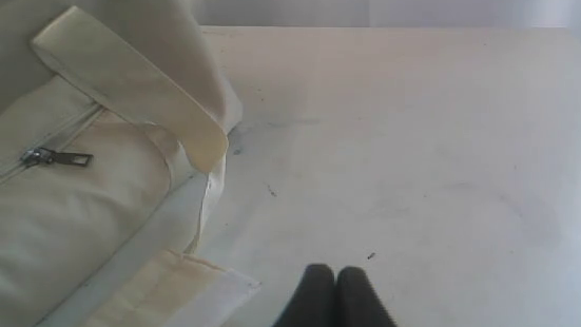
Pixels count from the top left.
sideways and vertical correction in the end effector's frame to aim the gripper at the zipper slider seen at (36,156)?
7.3 inches to the left / 1.4 inches down.
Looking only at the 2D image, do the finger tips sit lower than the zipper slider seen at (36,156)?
Yes.
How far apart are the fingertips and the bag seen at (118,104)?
11.9 inches.
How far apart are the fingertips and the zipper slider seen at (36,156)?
11.1 inches.
